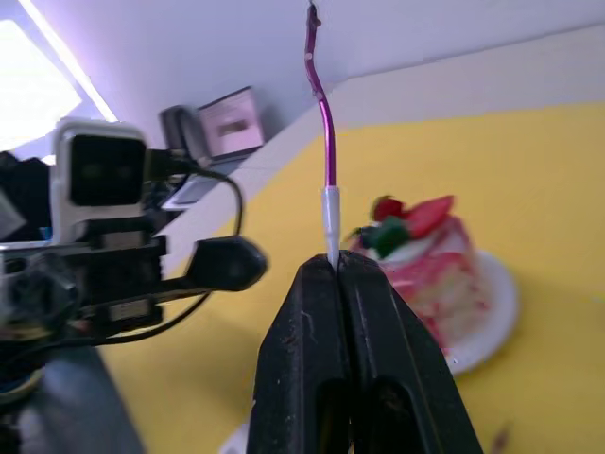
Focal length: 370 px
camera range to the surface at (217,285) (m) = 0.217
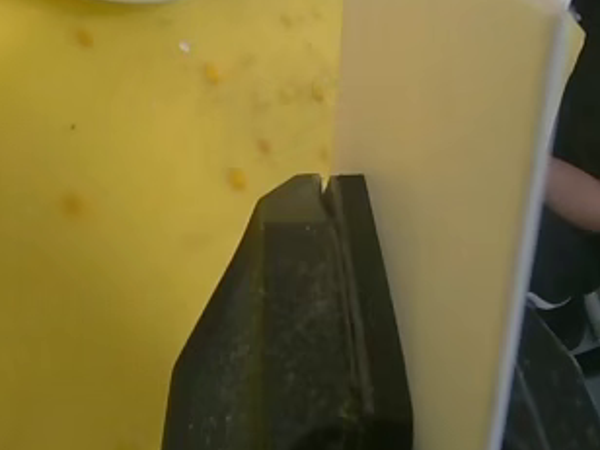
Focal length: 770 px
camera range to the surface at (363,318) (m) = 0.063
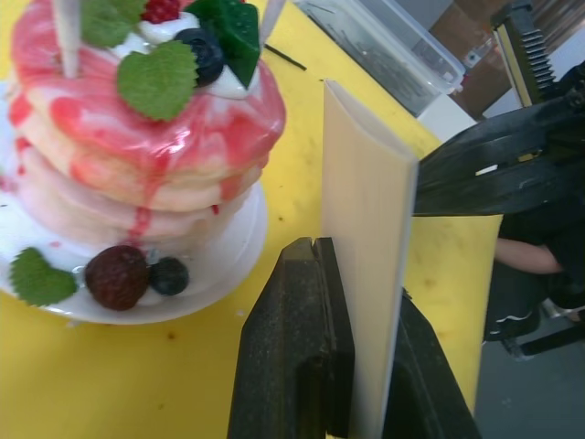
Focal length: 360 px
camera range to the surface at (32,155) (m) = 0.097
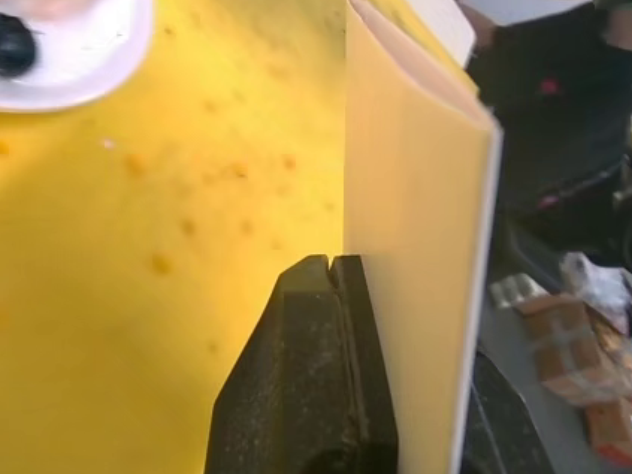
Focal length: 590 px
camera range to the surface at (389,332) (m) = 0.062
